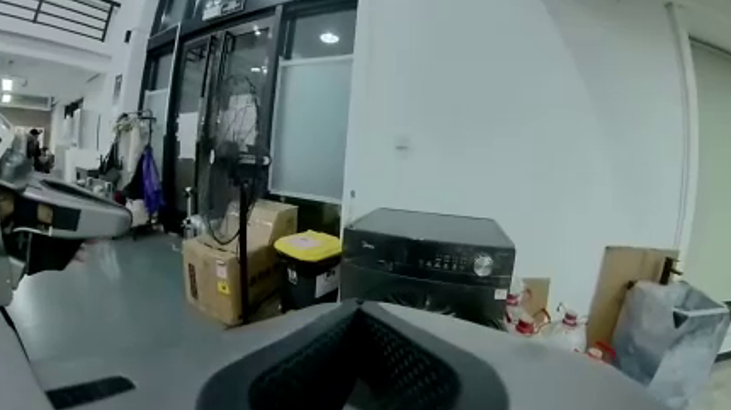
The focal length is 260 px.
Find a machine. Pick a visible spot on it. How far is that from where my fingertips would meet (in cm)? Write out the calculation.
Where the fingertips would meet: pixel (344, 298), depth ≈ 10.7 cm
Machine: pixel (427, 256), depth ≈ 81.9 cm
Forward = object depth − fingertip depth = 81.9 − 10.7 = 71.2 cm
Right of the fingertips ≈ 22.9 cm
Down from the fingertips ≈ 20.7 cm
Total distance = √(forward² + right² + down²) = √(71.2² + 22.9² + 20.7²) = 77.6 cm
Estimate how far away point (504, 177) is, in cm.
142.1
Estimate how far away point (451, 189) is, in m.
1.53
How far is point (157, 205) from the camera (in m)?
2.74
